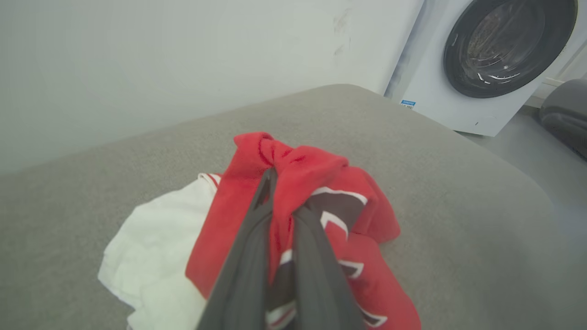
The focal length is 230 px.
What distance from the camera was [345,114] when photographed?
0.45 metres

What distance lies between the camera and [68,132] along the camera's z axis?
0.38 metres

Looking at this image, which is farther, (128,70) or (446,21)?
(446,21)

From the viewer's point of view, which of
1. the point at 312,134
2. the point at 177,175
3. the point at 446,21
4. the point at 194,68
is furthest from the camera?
the point at 446,21

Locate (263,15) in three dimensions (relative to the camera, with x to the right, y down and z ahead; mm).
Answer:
(-62, -316, 490)

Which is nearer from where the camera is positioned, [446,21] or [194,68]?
[194,68]

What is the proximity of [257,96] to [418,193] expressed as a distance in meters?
0.45

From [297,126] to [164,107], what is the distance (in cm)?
28.9

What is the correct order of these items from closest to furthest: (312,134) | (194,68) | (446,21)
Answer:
(312,134) → (194,68) → (446,21)

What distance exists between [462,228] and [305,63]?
1.793 feet

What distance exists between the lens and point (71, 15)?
305mm

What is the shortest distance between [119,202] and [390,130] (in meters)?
0.43

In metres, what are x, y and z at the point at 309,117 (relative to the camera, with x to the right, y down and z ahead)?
(0.033, -0.077, 0.420)

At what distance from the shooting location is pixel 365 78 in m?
0.89

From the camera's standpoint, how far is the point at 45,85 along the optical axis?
0.33 meters

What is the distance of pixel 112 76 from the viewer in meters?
0.38

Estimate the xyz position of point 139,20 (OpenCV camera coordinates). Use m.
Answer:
(-0.251, -0.228, 0.360)

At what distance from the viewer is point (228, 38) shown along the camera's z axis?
470 mm

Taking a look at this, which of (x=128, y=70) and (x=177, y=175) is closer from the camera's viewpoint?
(x=177, y=175)

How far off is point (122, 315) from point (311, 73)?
2.192 ft

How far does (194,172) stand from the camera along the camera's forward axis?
270mm

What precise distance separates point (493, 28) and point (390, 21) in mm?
409

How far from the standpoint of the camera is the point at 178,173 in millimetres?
267
